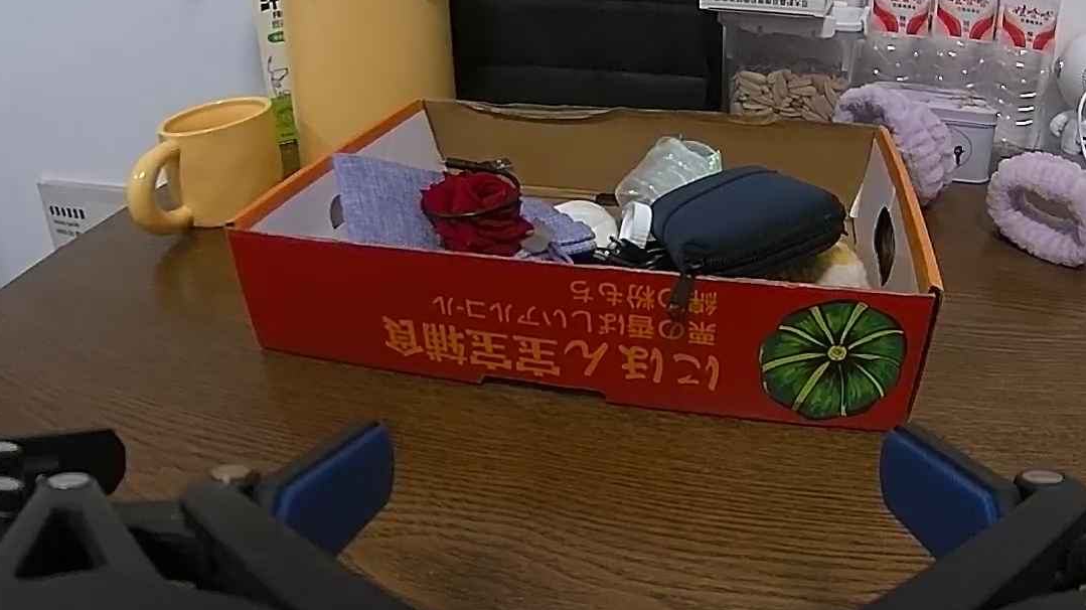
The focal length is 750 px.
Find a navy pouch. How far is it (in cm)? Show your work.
Location: (752, 221)
Endpoints: (668, 255), (822, 188)
Apparent size = sqrt((822 - 668)**2 + (255 - 188)**2) = 168 px
Physical size ~ 6.9 cm
Depth = focal length * physical size / apparent size = 750 * 6.9 / 168 = 30.8 cm
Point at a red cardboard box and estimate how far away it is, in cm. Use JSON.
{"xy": [758, 349], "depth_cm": 30.0}
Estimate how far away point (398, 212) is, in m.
0.38
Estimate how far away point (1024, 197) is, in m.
0.47
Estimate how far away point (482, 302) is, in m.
0.32
